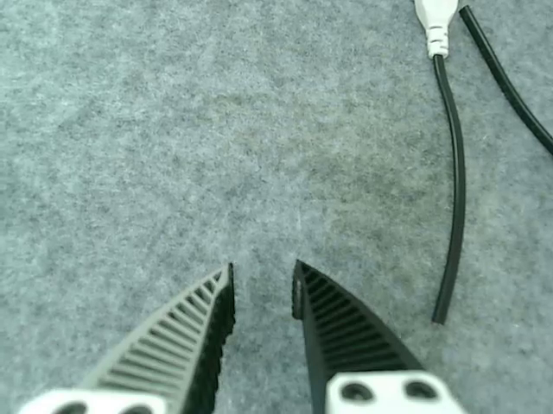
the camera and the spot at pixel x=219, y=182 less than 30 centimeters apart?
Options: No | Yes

Yes

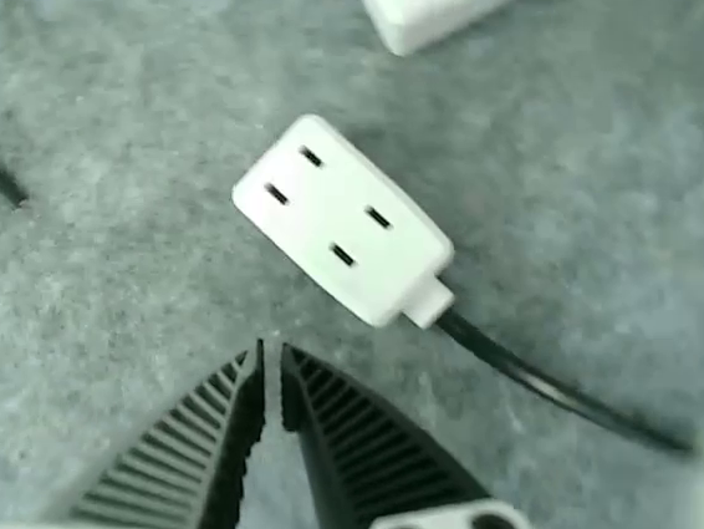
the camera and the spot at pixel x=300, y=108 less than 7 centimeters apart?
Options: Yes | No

No

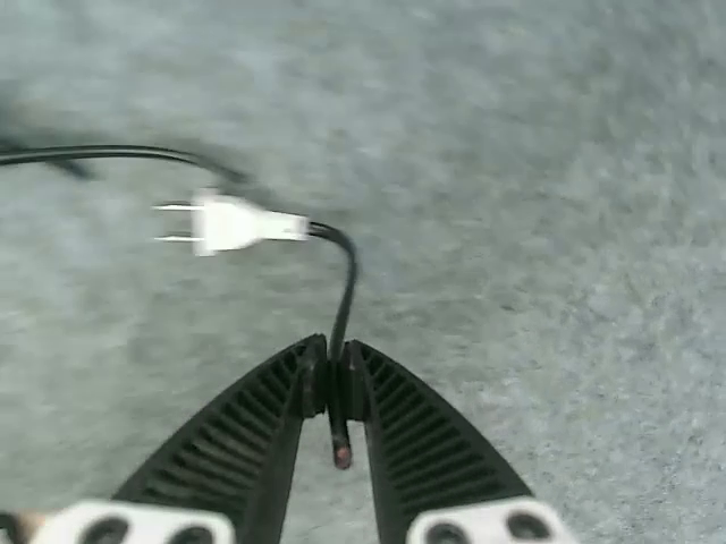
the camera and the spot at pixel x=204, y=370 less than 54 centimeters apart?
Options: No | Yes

Yes

